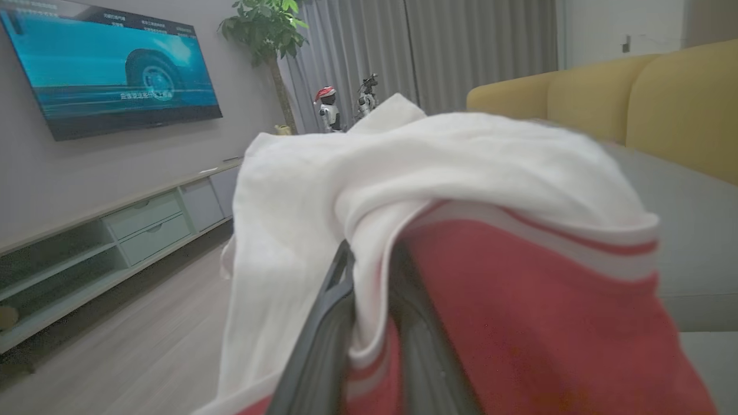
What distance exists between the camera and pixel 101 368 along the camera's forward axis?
100.3 cm

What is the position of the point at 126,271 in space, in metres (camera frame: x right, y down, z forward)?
(-1.248, 0.329, 1.436)

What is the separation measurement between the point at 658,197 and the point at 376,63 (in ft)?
10.758

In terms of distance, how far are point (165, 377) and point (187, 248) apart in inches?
54.46

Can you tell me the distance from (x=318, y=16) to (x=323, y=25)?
0.387 feet

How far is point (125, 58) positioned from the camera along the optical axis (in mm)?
1765

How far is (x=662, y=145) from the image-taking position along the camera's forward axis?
3.244ft

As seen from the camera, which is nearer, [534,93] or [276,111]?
[534,93]

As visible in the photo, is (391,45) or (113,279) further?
(391,45)

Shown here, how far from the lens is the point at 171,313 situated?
4.215 ft

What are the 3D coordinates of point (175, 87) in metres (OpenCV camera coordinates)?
(-1.395, -0.866, 2.082)

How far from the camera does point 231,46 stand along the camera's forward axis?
2.751m

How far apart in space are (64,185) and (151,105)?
740mm

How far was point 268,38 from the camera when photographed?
2.861m

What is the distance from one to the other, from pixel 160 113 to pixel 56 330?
141.0 cm

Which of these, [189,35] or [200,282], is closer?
[200,282]

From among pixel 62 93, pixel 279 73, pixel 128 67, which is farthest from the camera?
pixel 279 73

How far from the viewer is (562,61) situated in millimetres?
2722

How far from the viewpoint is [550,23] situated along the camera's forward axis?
9.266ft

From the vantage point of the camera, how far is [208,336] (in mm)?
1074

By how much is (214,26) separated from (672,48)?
317.2cm

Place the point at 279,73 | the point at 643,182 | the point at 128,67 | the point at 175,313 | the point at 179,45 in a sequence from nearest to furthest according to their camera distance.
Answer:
the point at 643,182 → the point at 175,313 → the point at 128,67 → the point at 179,45 → the point at 279,73

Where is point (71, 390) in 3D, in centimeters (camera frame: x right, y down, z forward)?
(-105.3, 64.4, 92.2)
